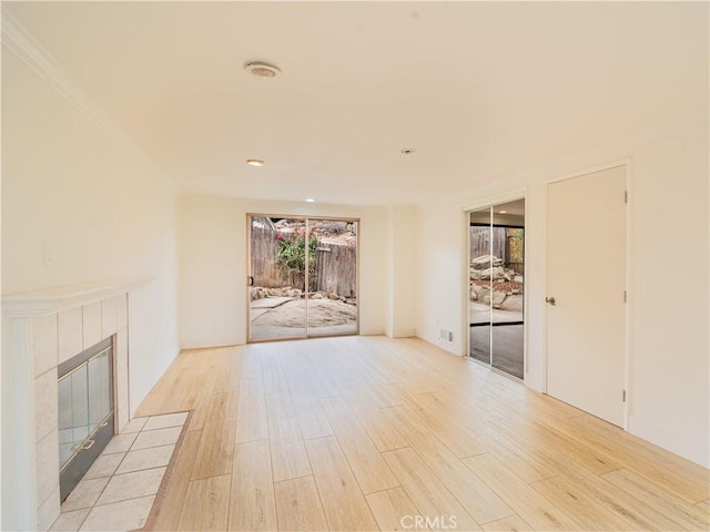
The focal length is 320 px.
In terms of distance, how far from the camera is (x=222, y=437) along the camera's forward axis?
255cm

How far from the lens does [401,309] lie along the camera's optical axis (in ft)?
19.4

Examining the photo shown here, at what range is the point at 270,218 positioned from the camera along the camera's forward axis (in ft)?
18.1

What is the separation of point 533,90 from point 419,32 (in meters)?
0.89

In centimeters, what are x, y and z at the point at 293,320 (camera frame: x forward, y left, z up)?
(596, 113, -101)

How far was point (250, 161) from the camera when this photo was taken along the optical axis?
326 cm

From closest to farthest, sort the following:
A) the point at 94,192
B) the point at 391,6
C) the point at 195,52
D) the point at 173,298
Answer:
the point at 391,6, the point at 195,52, the point at 94,192, the point at 173,298

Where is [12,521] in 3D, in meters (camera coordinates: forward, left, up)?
(1.46, 1.54, -1.15)

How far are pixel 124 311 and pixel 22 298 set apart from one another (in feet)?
4.91

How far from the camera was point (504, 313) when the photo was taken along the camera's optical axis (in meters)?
4.44

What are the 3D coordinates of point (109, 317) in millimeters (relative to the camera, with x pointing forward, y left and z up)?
(2455, 1860, -390)

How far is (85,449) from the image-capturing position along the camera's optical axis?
84.4 inches

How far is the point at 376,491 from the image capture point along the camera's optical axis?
1948 millimetres

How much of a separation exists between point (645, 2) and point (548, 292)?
2.64 m

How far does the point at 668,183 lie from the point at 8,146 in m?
3.97

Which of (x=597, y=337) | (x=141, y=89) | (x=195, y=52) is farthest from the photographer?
(x=597, y=337)

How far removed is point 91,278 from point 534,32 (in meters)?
2.86

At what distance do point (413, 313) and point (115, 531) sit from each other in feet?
16.1

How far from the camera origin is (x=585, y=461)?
223cm

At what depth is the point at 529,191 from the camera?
360 centimetres

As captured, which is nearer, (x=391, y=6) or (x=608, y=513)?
(x=391, y=6)

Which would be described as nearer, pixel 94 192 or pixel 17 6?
pixel 17 6

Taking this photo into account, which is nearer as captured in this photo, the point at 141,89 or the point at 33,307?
the point at 33,307
